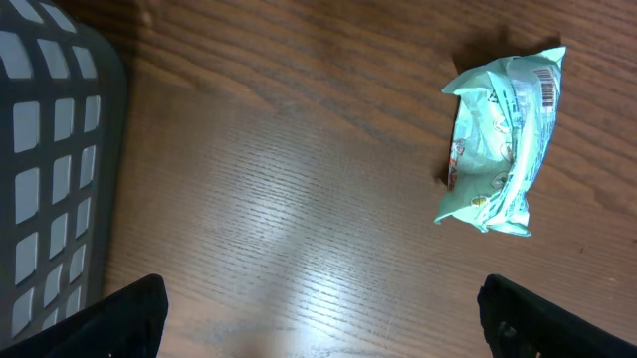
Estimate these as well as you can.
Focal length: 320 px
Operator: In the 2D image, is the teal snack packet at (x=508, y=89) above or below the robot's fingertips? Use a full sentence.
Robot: In the 2D image, the teal snack packet at (x=508, y=89) is above the robot's fingertips.
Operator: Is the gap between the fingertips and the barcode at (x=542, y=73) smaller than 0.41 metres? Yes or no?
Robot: Yes.
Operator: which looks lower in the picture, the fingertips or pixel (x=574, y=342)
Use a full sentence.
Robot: In the picture, pixel (x=574, y=342) appears lower than the fingertips.
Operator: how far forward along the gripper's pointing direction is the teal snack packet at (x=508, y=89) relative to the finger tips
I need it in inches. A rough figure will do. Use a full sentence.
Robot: Looking down the gripper's axis, the fingertips are behind the teal snack packet at (x=508, y=89) by 5 inches.
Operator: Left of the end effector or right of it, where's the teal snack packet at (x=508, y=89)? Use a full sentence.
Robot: To center on the teal snack packet at (x=508, y=89), the arm must translate right.
